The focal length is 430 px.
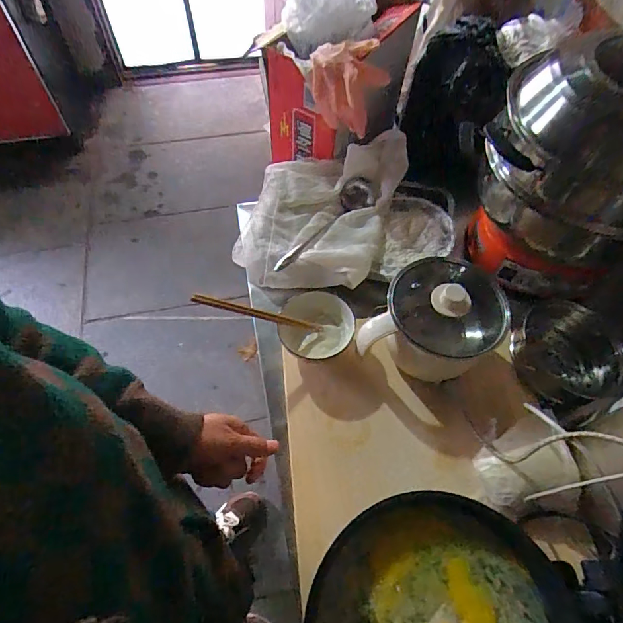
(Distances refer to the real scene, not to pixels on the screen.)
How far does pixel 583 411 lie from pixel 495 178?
15.70 inches

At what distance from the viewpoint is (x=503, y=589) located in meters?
0.497

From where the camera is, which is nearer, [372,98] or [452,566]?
[452,566]

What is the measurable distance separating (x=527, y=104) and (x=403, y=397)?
0.472 m

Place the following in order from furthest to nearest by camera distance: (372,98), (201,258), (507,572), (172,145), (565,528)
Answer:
(172,145), (201,258), (372,98), (565,528), (507,572)

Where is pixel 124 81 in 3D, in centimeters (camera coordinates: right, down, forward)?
(-91.6, -113.0, 208.8)

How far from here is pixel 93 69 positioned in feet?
6.648

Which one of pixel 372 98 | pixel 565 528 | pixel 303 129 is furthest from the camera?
pixel 303 129

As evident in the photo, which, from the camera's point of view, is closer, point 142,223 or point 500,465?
point 500,465

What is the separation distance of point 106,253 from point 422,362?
146.5 centimetres

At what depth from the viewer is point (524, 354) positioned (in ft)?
2.372

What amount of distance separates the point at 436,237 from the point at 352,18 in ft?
1.398

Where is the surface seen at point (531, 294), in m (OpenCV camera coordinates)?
(0.379, -0.029, 0.734)

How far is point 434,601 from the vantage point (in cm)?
49.3

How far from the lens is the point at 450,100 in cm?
91.9

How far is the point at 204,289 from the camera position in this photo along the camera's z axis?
161.9 cm

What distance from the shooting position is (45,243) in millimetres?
1726

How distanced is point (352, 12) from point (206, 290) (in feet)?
3.521

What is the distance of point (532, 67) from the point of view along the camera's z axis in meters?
0.610

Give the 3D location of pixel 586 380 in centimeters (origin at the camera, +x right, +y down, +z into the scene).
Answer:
(45.2, 11.4, 70.0)

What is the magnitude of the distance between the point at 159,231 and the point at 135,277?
0.210 meters

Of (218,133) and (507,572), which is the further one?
(218,133)

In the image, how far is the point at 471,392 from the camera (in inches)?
29.69
